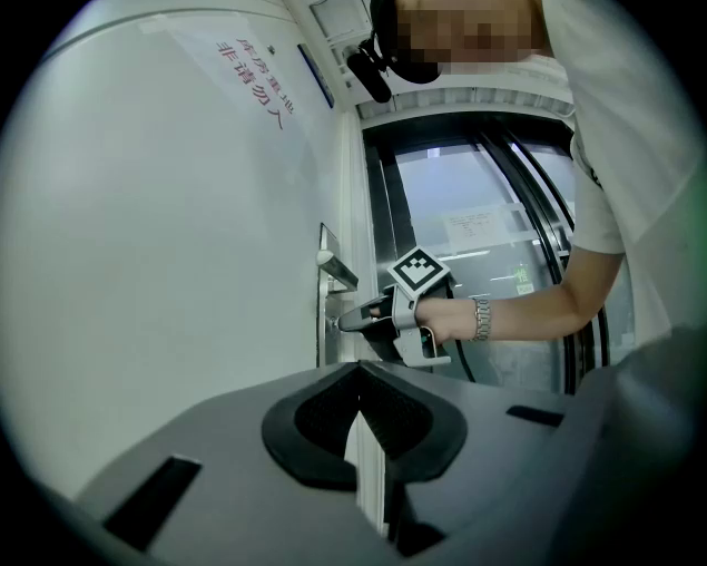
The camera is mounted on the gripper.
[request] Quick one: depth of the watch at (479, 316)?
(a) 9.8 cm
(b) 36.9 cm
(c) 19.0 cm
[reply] c
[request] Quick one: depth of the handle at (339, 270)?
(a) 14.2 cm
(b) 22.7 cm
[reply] b
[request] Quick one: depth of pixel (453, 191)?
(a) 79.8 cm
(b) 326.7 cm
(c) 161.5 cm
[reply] a
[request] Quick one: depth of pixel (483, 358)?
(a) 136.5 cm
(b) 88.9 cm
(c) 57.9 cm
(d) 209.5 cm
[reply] c
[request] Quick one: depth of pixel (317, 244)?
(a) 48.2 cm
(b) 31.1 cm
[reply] b
